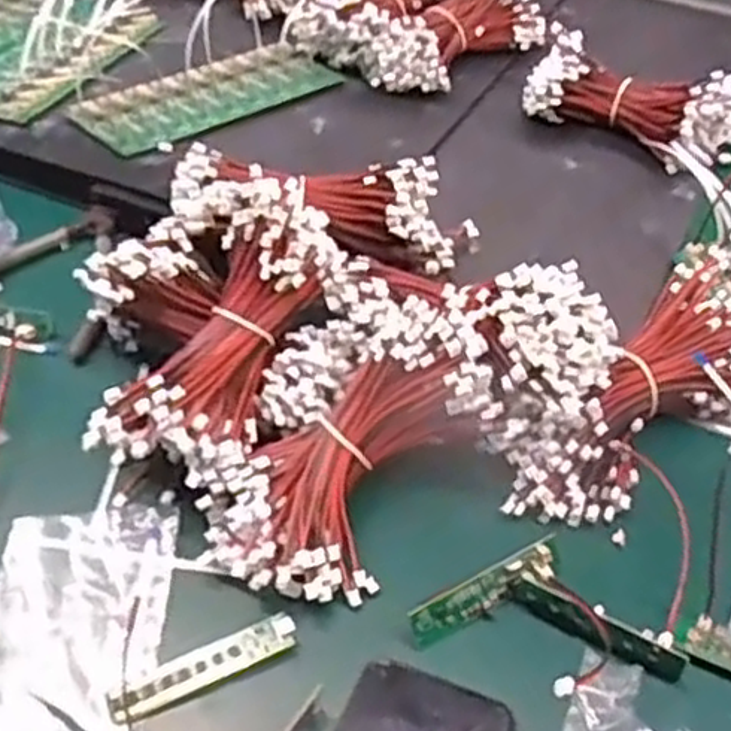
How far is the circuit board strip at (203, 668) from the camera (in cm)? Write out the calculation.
Opposite edges: (109, 711), (295, 625)
Real size ≈ 9.3 cm
Size in the image = √((295 - 109)² + (711 - 625)²) = 205 px
Focal length ≈ 970 px
Depth = focal length × real size / size in the image = 970 × 9.3 / 205 = 44.0 cm
